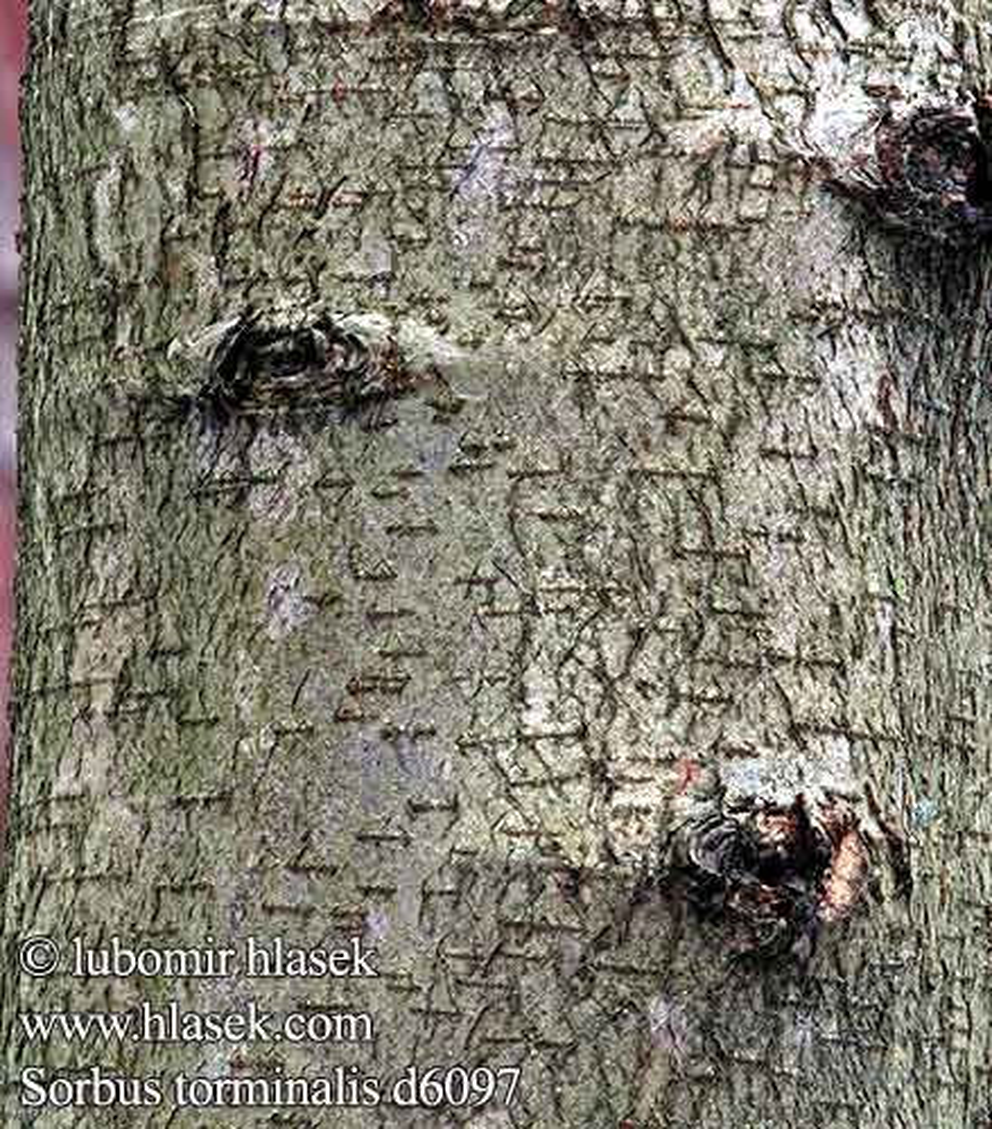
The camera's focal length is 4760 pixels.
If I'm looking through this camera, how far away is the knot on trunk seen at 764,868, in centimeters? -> 100.0 centimeters from the camera.
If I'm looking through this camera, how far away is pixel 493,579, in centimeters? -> 101.3 centimeters from the camera.
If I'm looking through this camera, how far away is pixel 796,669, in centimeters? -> 102.1 centimeters from the camera.
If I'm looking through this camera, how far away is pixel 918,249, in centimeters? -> 105.8 centimeters from the camera.
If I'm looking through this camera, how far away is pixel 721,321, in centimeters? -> 102.9 centimeters from the camera.
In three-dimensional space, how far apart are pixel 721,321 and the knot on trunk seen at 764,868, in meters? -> 0.120 meters or so.
